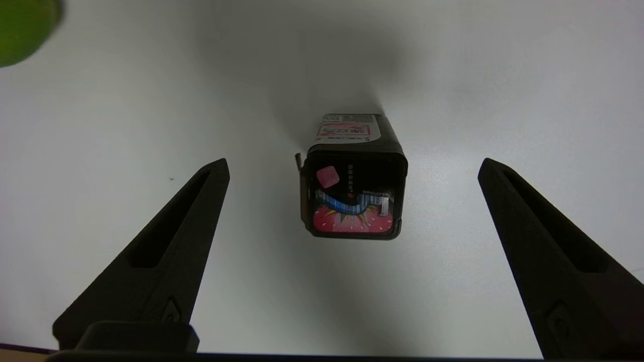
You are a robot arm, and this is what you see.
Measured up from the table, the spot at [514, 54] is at 0.0 cm.
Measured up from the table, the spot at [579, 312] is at 15.0 cm.
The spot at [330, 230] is 8.2 cm above the table.
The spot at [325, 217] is 8.3 cm above the table.
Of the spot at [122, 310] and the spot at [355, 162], the spot at [355, 162] is lower.
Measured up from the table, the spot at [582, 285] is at 14.8 cm.
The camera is 20.8 cm above the table.
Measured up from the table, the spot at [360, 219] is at 8.2 cm.
